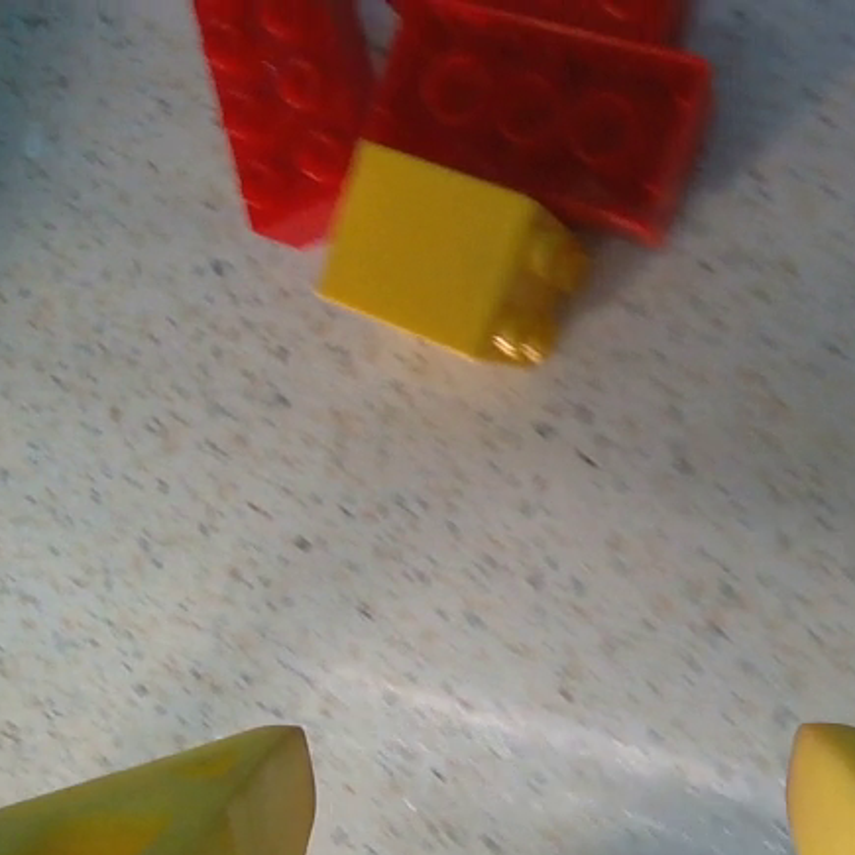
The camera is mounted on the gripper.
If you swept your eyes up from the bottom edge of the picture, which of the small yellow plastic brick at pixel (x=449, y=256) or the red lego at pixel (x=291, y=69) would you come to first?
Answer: the small yellow plastic brick
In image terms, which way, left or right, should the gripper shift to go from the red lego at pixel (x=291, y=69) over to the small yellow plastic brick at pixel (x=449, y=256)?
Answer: right
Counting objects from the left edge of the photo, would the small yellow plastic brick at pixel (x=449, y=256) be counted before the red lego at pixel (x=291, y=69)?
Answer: no
